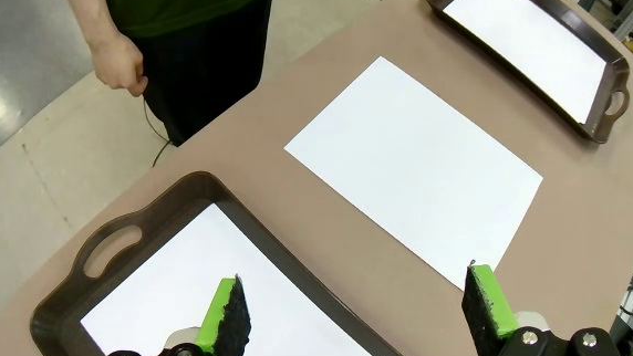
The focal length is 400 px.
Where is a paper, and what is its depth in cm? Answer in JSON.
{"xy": [408, 161], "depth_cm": 50.1}
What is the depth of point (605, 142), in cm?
53.4
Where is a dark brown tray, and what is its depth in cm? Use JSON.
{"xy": [601, 121], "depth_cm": 58.6}
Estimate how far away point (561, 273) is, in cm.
46.4
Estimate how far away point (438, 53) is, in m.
0.593
